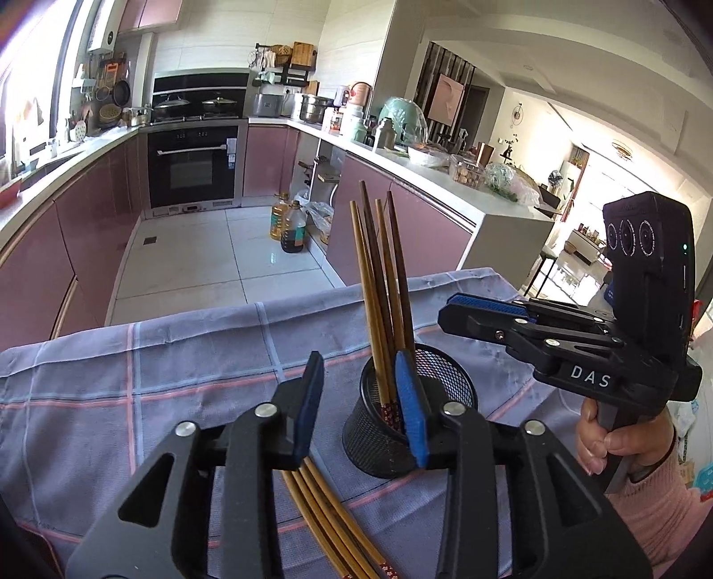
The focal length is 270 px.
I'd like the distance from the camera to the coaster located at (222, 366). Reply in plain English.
No coaster in view, so I can't say.
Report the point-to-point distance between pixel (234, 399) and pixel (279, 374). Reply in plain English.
~0.055 m
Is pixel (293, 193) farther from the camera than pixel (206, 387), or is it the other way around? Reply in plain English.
That's pixel (293, 193).
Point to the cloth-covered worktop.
(134, 379)
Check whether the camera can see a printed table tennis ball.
no
